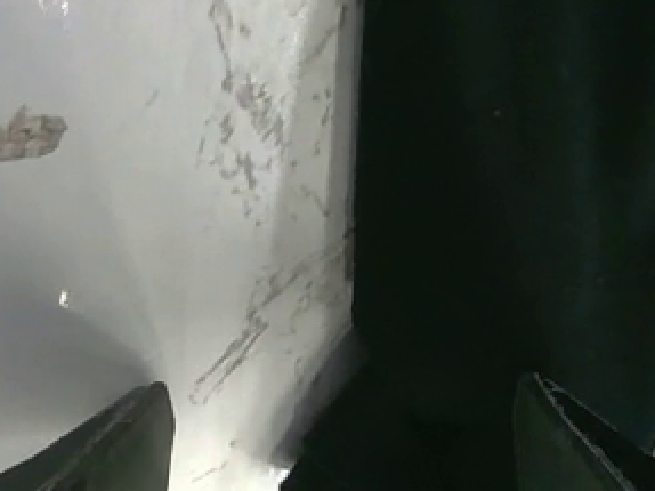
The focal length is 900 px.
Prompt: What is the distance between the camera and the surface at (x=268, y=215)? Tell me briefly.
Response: Roughly 15.0 centimeters.

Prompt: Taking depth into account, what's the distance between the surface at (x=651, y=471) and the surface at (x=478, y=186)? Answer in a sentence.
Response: I'd say 7.1 centimeters.

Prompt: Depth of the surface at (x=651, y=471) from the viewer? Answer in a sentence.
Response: It's roughly 10.1 centimeters from the lens.

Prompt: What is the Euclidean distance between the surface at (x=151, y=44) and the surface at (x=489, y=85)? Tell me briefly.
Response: Around 5.9 centimeters.

